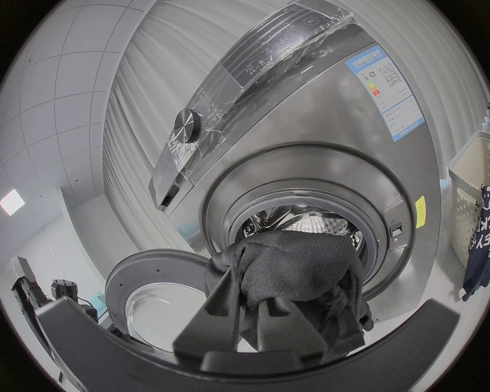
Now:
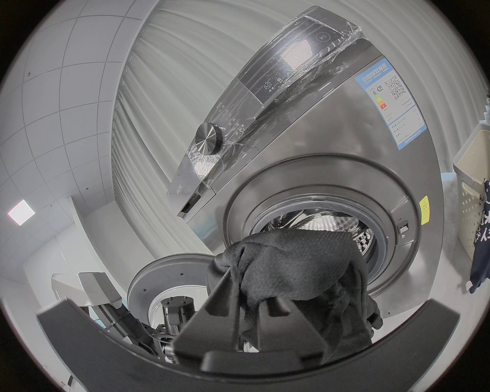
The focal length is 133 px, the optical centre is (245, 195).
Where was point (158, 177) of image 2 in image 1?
[147, 171]
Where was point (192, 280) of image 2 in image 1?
[168, 277]
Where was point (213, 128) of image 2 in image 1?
[192, 114]
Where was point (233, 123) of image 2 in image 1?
[212, 108]
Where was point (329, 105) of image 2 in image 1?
[316, 89]
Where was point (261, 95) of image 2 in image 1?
[241, 78]
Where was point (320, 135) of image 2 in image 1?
[305, 121]
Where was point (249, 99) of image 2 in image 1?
[229, 83]
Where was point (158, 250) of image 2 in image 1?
[145, 246]
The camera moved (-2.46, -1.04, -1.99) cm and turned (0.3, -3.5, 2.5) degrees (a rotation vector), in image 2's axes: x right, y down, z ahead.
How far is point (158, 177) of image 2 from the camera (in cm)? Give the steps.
Match in image 1: (147, 171)
Lens distortion: too large to triangulate
Depth ≈ 123.4 cm
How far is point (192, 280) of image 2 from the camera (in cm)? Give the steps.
Match in image 1: (168, 277)
Lens distortion: too large to triangulate
Depth ≈ 30.5 cm
